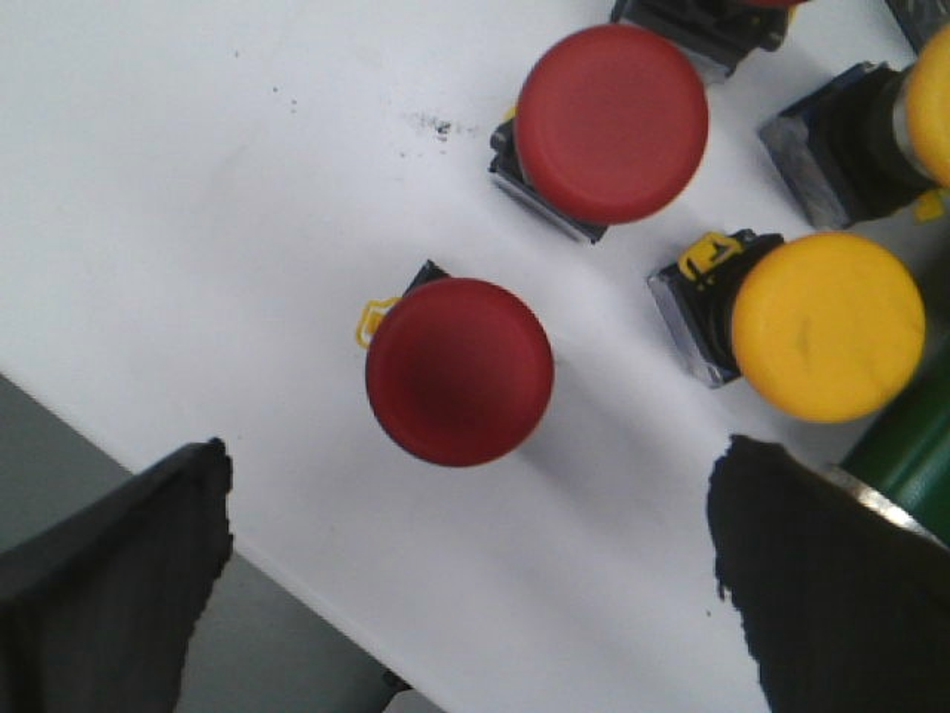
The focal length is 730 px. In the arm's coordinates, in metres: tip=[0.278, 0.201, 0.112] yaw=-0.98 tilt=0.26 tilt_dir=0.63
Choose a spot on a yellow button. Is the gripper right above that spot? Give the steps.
Yellow button: pixel (824, 324)
Spot straight below the gripper: (472, 473)
Gap right in the image ≈ 0.069 m
Gap up in the image ≈ 0.032 m
Image right, in the arm's axes = (cos(yaw), sin(yaw)) = (cos(-0.98), sin(-0.98)) = (0.557, -0.830)
Image up, in the arm's axes = (-sin(yaw), cos(yaw)) = (0.830, 0.557)
Move = gap right · image right + gap up · image up = 0.069 · (0.557, -0.830) + 0.032 · (0.830, 0.557) = (0.065, -0.039) m
Goal = tip + move = (0.278, 0.201) + (0.065, -0.039) = (0.343, 0.162) m
Distance to move = √(0.065² + (-0.039)²) = 0.076 m
Lined up (within 0.02 m)? 0.076 ≥ 0.02, so no
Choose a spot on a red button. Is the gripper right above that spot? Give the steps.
Red button: pixel (460, 372)
Spot straight below the gripper: (472, 473)
Gap right in the image ≈ -0.003 m
Gap up in the image ≈ 0.020 m
Image right, in the arm's axes = (cos(yaw), sin(yaw)) = (cos(-0.98), sin(-0.98)) = (0.557, -0.830)
Image up, in the arm's axes = (-sin(yaw), cos(yaw)) = (0.830, 0.557)
Move = gap right · image right + gap up · image up = -0.003 · (0.557, -0.830) + 0.020 · (0.830, 0.557) = (0.015, 0.014) m
Goal = tip + move = (0.278, 0.201) + (0.015, 0.014) = (0.293, 0.215) m
Distance to move = √(0.015² + 0.014²) = 0.021 m
Lined up (within 0.02 m)? 0.021 ≥ 0.02, so no
